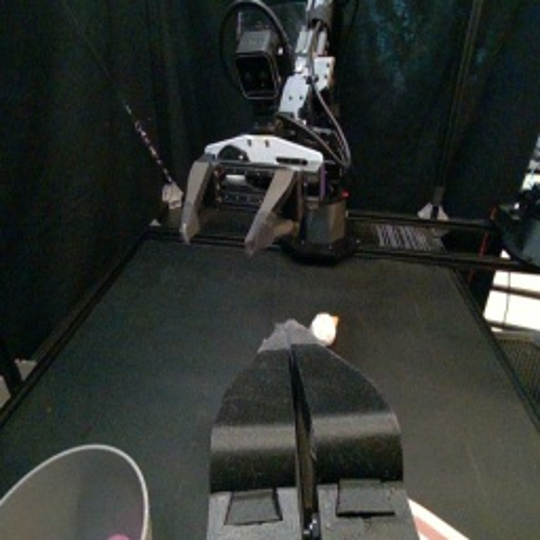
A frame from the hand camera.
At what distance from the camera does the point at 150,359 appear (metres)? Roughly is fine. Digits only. 0.47
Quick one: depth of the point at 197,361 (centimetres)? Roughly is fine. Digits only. 46
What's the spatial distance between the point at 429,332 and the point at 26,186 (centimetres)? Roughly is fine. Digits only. 64
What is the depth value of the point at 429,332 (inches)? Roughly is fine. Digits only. 20
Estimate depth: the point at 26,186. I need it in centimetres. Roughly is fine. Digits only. 50
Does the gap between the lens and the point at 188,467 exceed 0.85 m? No.
